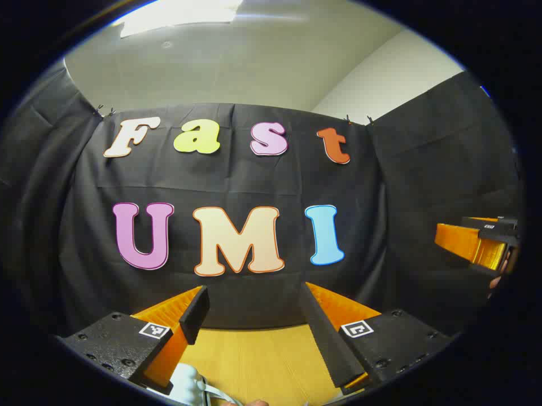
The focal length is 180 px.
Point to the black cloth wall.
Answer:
(233, 186)

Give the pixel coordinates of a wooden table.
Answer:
(256, 361)

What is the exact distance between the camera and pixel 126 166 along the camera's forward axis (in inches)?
23.46

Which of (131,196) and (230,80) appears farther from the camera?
(230,80)

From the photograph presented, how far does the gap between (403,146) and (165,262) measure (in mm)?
1332

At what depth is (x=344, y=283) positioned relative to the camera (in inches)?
25.34

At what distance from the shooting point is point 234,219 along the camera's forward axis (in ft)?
2.14

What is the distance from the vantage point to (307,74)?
1.47 meters

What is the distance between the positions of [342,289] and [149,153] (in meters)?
1.08

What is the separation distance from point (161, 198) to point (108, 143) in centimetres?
54.2

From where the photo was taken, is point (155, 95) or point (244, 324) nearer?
point (244, 324)

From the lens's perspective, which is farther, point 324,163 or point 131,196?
point 324,163

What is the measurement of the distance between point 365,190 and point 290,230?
0.41 m

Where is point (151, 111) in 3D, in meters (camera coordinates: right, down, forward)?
(-0.663, -0.600, 0.733)

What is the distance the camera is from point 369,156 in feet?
2.74

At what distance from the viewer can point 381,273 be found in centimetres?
65.3

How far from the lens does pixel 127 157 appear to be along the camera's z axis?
2.000 feet

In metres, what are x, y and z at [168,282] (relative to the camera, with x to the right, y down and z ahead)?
(-0.371, 0.335, 0.526)

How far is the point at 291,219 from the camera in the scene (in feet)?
2.32
